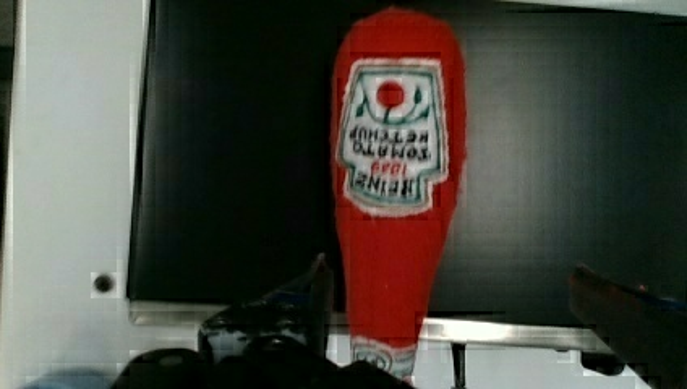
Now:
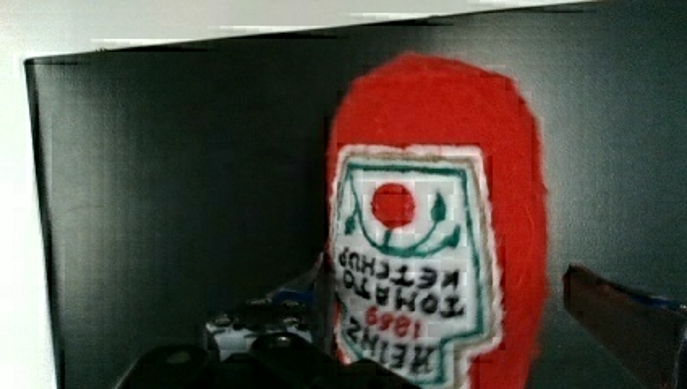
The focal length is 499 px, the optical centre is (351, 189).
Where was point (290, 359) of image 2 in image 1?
on the gripper
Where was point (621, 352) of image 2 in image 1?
on the gripper
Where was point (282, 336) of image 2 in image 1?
on the gripper
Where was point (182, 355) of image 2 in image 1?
on the gripper
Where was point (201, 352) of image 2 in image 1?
on the gripper
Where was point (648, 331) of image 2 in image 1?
on the gripper
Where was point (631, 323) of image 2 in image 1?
on the gripper
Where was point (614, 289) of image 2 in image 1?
on the gripper
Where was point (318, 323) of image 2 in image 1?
on the gripper
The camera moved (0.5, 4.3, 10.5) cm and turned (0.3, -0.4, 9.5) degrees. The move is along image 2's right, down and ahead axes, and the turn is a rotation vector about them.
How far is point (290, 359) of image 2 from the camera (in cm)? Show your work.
Match in image 1: it moves with the camera, so can't triangulate
Estimated depth ≈ 9.7 cm
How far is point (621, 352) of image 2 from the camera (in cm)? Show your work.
Match in image 1: it moves with the camera, so can't triangulate
Estimated depth ≈ 13.8 cm
